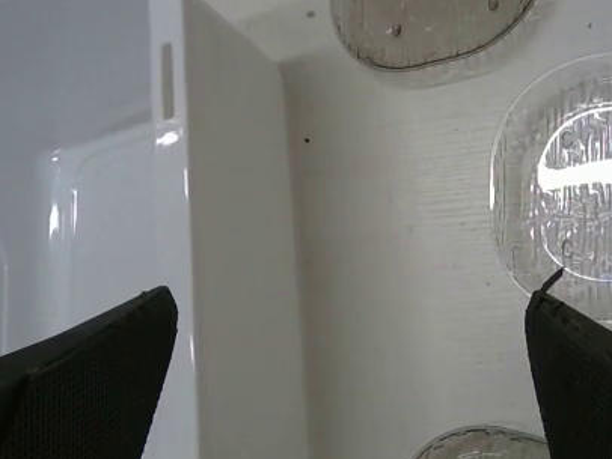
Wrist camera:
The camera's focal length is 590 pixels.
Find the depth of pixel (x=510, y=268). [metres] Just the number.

0.328

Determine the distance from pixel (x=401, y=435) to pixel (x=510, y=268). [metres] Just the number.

0.120

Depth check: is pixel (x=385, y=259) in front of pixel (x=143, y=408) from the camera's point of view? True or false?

false

